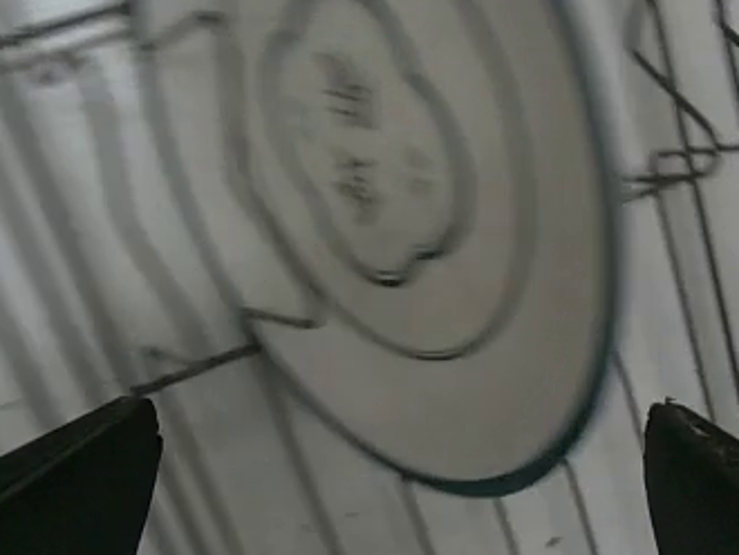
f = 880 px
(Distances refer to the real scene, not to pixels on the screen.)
what is distance between the spot at pixel x=370, y=193 and the spot at pixel x=7, y=117
Reply in plain English.

Straight line: 130 mm.

what is distance between the spot at pixel x=216, y=142 and the spot at pixel x=10, y=168
Reply in plain English.

Straight line: 64 mm.

what is distance between the spot at pixel x=332, y=213 and the spot at pixel x=77, y=280
Reply in plain English.

Straight line: 100 mm.

How far does the camera sit from the spot at pixel x=216, y=142? Reply in plain English.

That's 290 mm.

How much distance separates the camera from the spot at pixel x=151, y=95? Reply in plain English.

It's roughly 291 mm from the lens.

Say which is nearer to the lens: the spot at pixel x=10, y=168 or the spot at pixel x=332, y=213. Reply in plain English.

It's the spot at pixel x=332, y=213.

nearer the camera? the spot at pixel x=370, y=193 or the spot at pixel x=7, y=117
Reply in plain English.

The spot at pixel x=370, y=193, it seems.

